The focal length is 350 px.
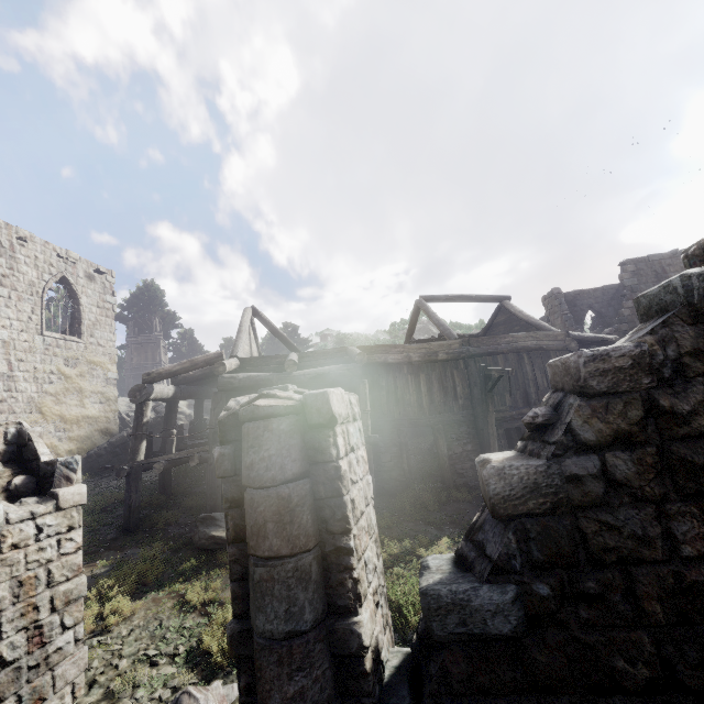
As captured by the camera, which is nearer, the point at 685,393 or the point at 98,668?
the point at 685,393

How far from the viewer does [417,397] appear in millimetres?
13844

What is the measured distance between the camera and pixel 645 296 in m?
3.68

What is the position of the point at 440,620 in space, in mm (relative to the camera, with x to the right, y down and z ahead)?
(795, 2416, 3162)

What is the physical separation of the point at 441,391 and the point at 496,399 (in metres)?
2.30

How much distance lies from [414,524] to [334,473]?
336 inches

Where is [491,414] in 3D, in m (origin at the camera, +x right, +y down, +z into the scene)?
(4.58, 2.04, 11.58)

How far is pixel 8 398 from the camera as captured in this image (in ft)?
44.0

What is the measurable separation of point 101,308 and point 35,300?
3.43 meters

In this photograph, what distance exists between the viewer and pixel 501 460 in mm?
3539

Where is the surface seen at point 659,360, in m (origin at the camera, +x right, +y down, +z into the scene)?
(2.72, 0.07, 3.12)

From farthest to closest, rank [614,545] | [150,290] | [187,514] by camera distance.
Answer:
[150,290], [187,514], [614,545]

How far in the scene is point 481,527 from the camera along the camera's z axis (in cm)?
366

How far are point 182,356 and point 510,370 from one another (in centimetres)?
5483

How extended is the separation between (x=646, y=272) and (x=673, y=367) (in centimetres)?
2259

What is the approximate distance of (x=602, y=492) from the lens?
3.07 metres

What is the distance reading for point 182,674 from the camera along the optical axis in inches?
213

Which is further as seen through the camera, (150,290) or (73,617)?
(150,290)

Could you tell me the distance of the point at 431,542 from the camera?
9359 mm

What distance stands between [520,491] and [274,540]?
2256 millimetres

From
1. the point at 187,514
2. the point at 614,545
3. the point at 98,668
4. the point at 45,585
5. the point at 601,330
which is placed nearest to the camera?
the point at 614,545

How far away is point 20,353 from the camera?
14.1 m

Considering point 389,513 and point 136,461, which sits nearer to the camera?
point 136,461
